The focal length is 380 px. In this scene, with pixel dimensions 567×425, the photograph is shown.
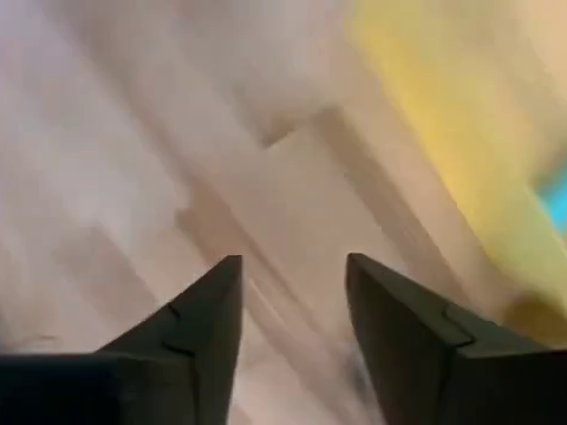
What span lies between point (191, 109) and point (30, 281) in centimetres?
11.5

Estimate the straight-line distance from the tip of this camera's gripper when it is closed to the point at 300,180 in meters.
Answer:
0.09

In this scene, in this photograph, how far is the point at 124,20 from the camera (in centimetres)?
17.9

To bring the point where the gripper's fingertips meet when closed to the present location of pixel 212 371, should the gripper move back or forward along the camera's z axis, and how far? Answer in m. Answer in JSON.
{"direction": "back", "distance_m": 0.040}

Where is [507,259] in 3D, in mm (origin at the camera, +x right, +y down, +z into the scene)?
(118, 25, 207)

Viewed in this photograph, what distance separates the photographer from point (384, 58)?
0.639 ft

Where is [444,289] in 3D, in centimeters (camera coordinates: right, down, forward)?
(8.4, 4.1, 20.6)

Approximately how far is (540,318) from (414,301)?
0.538ft

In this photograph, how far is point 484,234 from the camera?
20.5 centimetres

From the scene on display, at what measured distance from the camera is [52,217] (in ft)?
0.59

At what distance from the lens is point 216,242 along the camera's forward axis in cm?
19.0

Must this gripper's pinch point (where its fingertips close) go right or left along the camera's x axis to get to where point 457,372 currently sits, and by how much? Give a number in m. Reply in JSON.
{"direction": "right", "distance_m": 0.022}

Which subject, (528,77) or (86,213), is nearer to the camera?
(86,213)

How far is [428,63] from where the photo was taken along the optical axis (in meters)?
0.20

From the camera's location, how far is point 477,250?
20.7 cm

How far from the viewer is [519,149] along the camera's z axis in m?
0.21

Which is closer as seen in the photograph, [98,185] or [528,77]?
[98,185]

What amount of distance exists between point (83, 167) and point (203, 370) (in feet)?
0.49

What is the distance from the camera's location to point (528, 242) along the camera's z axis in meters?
0.21

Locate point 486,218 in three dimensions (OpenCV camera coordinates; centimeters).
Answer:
(10.5, 0.3, 20.5)

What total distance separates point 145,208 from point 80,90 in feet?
0.21

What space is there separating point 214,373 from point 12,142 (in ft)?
0.55

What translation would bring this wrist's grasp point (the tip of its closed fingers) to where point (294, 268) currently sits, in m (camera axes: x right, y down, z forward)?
(0.000, 0.010, 0.086)

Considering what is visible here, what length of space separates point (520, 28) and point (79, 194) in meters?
0.24
